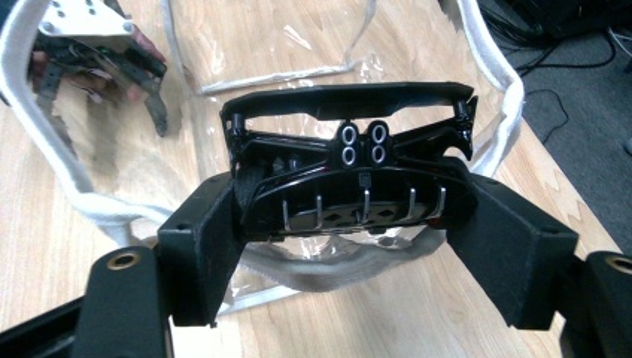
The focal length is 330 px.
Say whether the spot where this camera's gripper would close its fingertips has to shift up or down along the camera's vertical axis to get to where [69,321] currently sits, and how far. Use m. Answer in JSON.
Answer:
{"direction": "down", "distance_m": 0.020}

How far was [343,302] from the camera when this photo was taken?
28.0cm

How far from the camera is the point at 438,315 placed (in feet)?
0.92

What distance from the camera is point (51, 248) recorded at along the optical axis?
28.4 cm

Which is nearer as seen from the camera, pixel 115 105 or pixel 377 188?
pixel 377 188

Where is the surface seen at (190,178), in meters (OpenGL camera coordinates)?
(-0.126, 0.000, -0.326)

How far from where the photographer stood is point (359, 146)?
0.08 metres

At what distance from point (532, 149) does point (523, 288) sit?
14.44 inches

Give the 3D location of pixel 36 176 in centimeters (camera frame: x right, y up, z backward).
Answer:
(-27.4, 0.2, -31.5)

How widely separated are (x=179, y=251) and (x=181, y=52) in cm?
40.5

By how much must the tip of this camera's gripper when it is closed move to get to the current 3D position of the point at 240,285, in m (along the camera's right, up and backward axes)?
(-0.074, -0.086, -0.168)

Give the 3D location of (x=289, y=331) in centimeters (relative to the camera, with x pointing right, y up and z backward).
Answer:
(-2.1, -12.6, -26.6)

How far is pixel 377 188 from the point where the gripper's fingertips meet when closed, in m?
0.03

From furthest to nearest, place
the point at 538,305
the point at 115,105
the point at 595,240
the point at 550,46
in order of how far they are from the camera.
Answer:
the point at 550,46
the point at 115,105
the point at 595,240
the point at 538,305

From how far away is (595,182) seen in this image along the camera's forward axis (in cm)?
108.6

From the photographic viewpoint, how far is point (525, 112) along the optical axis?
1.21 meters

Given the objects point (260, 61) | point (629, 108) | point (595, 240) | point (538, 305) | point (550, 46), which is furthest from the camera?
point (550, 46)

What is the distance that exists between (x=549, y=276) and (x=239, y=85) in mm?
371

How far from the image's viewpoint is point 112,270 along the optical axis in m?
0.06

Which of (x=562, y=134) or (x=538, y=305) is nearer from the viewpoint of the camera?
(x=538, y=305)

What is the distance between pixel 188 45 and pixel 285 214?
0.41 metres

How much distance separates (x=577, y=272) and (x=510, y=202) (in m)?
0.02

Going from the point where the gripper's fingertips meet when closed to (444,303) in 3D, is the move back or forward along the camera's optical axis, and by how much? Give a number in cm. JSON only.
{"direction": "forward", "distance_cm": 17.2}

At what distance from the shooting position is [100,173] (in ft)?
1.06

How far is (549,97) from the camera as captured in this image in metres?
1.25

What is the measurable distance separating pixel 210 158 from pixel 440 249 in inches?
9.70

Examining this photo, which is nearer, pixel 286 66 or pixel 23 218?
pixel 23 218
